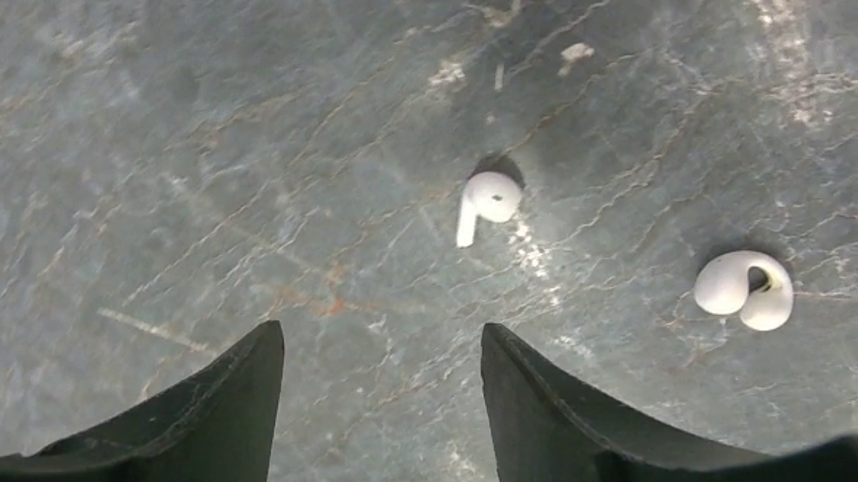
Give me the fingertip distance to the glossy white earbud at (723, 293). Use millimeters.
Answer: The gap is 106 mm.
